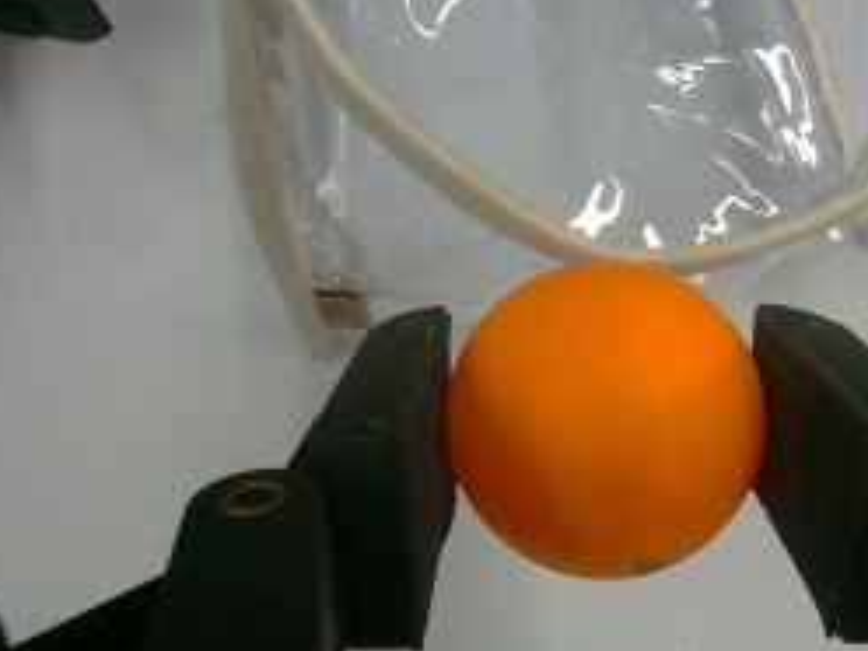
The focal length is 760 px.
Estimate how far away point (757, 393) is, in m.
0.099
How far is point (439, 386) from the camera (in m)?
0.098
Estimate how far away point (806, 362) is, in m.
0.090
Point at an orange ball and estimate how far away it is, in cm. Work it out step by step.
Pixel: (603, 393)
Opposite edges: (603, 264), (603, 575)
Size in pixels = 575 - 264 = 311 px
True size ≈ 4.0 cm
Depth = focal length · true size / size in pixels = 760 · 4.0 / 311 = 9.8 cm
